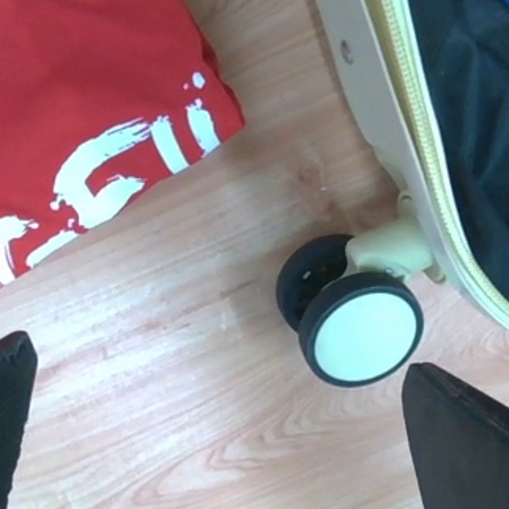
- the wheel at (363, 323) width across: 0.052 m.
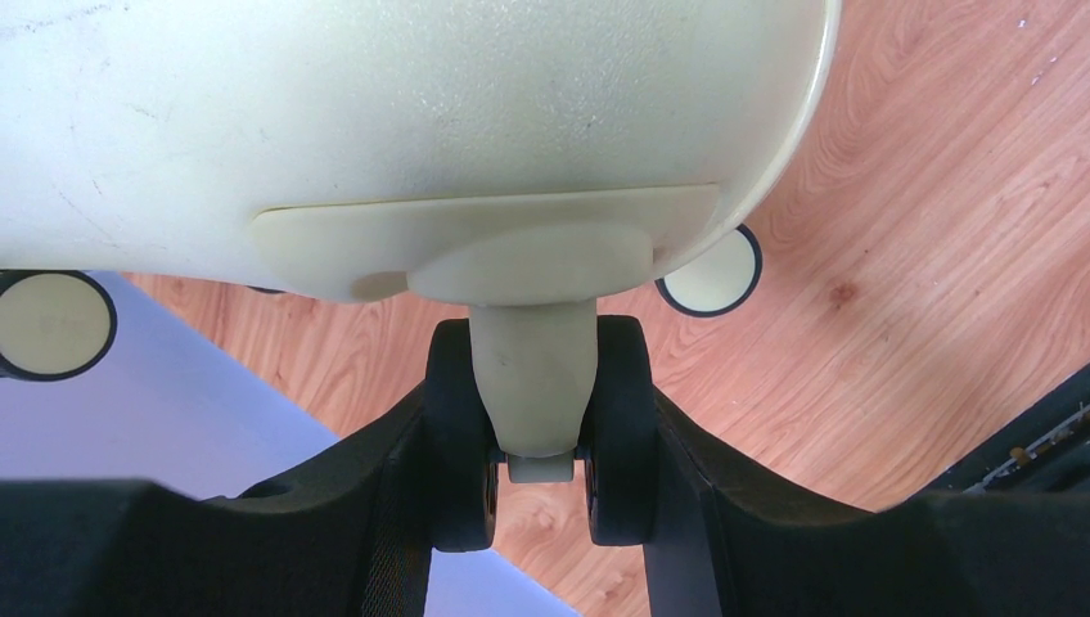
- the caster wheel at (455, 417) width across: 0.013 m.
